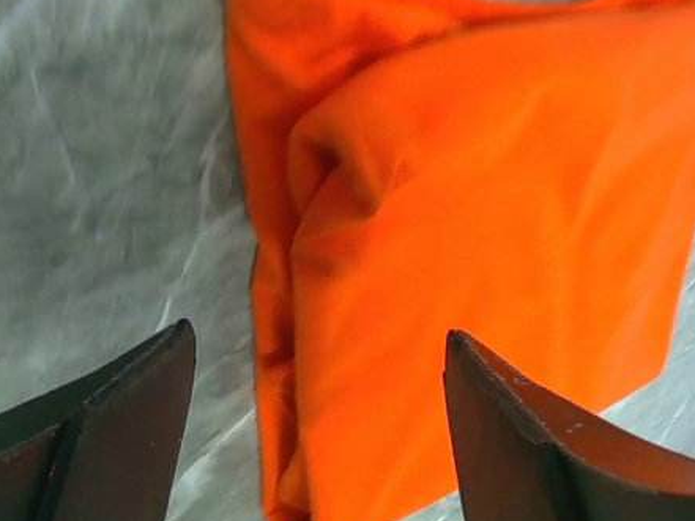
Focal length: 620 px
Q1. Distance of point (598,328) from the lens? Roughly is fine.
A1. 0.27m

Q2. How far is point (259,457) from where the picture was taken? Roughly is fine.
A2. 0.23m

Q3. Estimate the distance that separates point (598,328) and point (350,457). Roughly is fine.
A3. 0.13m

